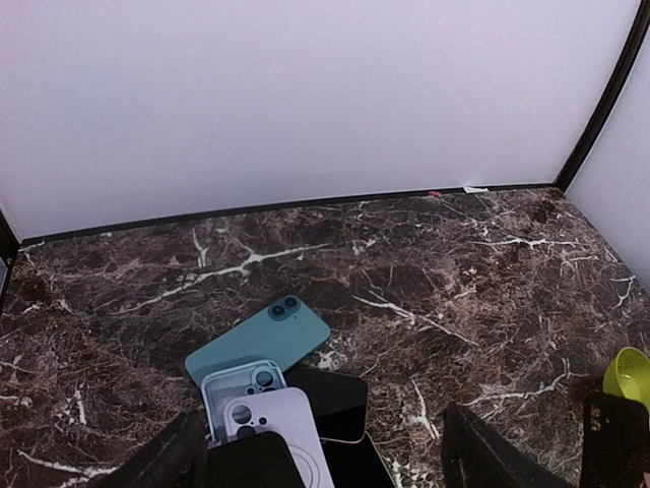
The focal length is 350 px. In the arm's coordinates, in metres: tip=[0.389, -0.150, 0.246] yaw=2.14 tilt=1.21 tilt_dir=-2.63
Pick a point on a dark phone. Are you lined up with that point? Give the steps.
Dark phone: at (355, 465)
Going straight down, the gripper lands: below the image
Offset right in the image ≈ 0.063 m
Offset up in the image ≈ 0.026 m
Image right, in the arm's axes = (cos(yaw), sin(yaw)) = (cos(2.14), sin(2.14)) = (-0.539, 0.842)
Image up, in the arm's axes = (-sin(yaw), cos(yaw)) = (-0.842, -0.539)
Move = offset right * image right + offset up * image up = 0.063 * (-0.539, 0.842) + 0.026 * (-0.842, -0.539) = (-0.056, 0.039) m
Target = tip + move = (0.389, -0.150) + (-0.056, 0.039) = (0.333, -0.111) m
Distance to move = sqrt((-0.056)^2 + 0.039^2) = 0.068 m
Lined up (within 0.02 m)? 0.068 >= 0.02, so no
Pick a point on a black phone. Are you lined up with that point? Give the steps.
Black phone: at (337, 395)
Going straight down, the gripper lands: below the image
Offset right in the image ≈ 0.047 m
Offset up in the image ≈ 0.094 m
Image right, in the arm's axes = (cos(yaw), sin(yaw)) = (cos(2.14), sin(2.14)) = (-0.539, 0.842)
Image up, in the arm's axes = (-sin(yaw), cos(yaw)) = (-0.842, -0.539)
Move = offset right * image right + offset up * image up = 0.047 * (-0.539, 0.842) + 0.094 * (-0.842, -0.539) = (-0.104, -0.011) m
Target = tip + move = (0.389, -0.150) + (-0.104, -0.011) = (0.285, -0.161) m
Distance to move = sqrt((-0.104)^2 + (-0.011)^2) = 0.105 m
Lined up (within 0.02 m)? 0.105 >= 0.02, so no
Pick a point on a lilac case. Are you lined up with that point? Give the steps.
Lilac case: at (282, 411)
Going straight down, the gripper lands: below the image
Offset right in the image ≈ -0.005 m
Offset up in the image ≈ 0.068 m
Image right, in the arm's axes = (cos(yaw), sin(yaw)) = (cos(2.14), sin(2.14)) = (-0.539, 0.842)
Image up, in the arm's axes = (-sin(yaw), cos(yaw)) = (-0.842, -0.539)
Move = offset right * image right + offset up * image up = -0.005 * (-0.539, 0.842) + 0.068 * (-0.842, -0.539) = (-0.055, -0.041) m
Target = tip + move = (0.389, -0.150) + (-0.055, -0.041) = (0.334, -0.191) m
Distance to move = sqrt((-0.055)^2 + (-0.041)^2) = 0.069 m
Lined up (within 0.02 m)? 0.069 >= 0.02, so no
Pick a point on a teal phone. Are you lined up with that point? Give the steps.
Teal phone: at (282, 332)
Going straight down, the gripper lands: below the image
Offset right in the image ≈ -0.009 m
Offset up in the image ≈ 0.159 m
Image right, in the arm's axes = (cos(yaw), sin(yaw)) = (cos(2.14), sin(2.14)) = (-0.539, 0.842)
Image up, in the arm's axes = (-sin(yaw), cos(yaw)) = (-0.842, -0.539)
Move = offset right * image right + offset up * image up = -0.009 * (-0.539, 0.842) + 0.159 * (-0.842, -0.539) = (-0.129, -0.093) m
Target = tip + move = (0.389, -0.150) + (-0.129, -0.093) = (0.260, -0.243) m
Distance to move = sqrt((-0.129)^2 + (-0.093)^2) = 0.159 m
Lined up (within 0.02 m)? 0.159 >= 0.02, so no
